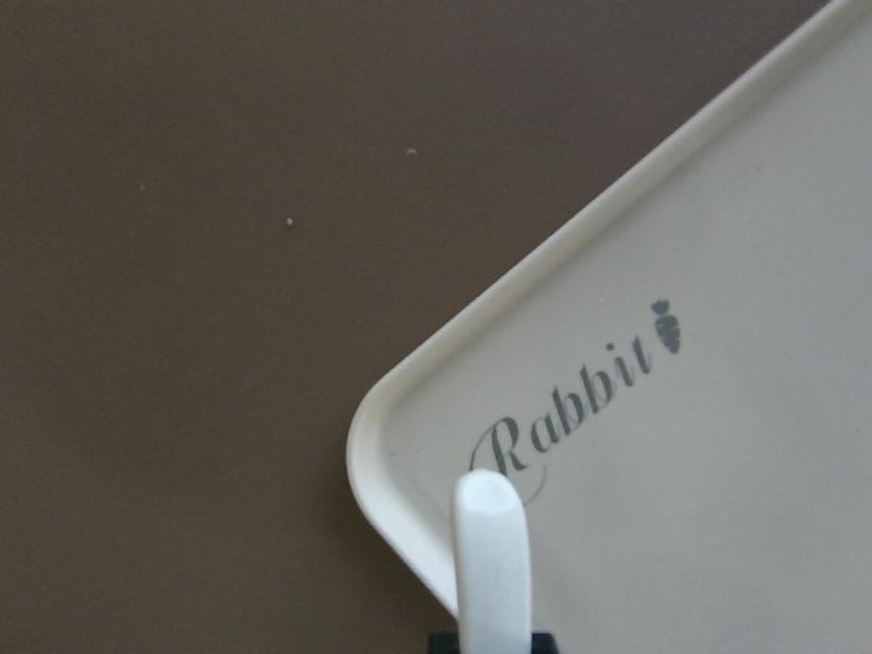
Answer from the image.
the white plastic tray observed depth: 198 mm.
